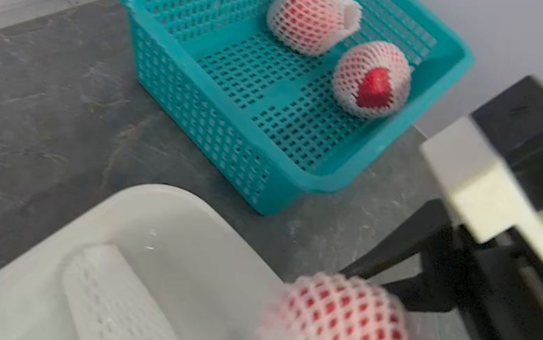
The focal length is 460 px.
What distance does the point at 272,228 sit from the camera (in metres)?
0.431

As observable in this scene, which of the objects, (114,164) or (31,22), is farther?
(31,22)

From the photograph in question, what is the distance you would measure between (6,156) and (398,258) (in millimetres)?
312

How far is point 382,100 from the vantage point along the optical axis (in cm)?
50.3

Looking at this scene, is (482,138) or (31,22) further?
(31,22)

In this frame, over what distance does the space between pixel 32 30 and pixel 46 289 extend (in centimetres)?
26.9

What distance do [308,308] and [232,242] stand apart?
14.4 centimetres

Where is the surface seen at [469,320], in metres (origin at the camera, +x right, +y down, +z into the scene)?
(0.087, 0.062, 0.211)

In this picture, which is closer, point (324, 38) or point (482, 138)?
point (482, 138)

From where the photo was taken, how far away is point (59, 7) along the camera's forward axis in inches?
18.87

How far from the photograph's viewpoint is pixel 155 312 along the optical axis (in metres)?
0.310

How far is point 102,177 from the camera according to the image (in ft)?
1.281

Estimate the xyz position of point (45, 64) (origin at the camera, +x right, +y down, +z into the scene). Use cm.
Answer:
(-21.3, -9.4, 43.3)

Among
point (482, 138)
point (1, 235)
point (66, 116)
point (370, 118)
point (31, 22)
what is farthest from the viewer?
point (370, 118)

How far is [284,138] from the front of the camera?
50.0cm

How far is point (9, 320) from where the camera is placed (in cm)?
28.2

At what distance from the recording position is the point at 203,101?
381 mm

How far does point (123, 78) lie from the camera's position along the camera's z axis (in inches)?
18.11

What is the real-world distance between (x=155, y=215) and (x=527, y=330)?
0.764 ft

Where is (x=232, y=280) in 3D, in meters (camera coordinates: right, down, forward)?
(-0.029, 0.075, 0.344)

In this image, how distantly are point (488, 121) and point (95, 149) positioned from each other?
12.85 inches

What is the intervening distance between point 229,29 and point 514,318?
43.0 cm

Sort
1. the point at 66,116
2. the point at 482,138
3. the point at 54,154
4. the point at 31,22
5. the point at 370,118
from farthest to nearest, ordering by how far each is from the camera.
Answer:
the point at 370,118 > the point at 31,22 > the point at 66,116 > the point at 54,154 > the point at 482,138
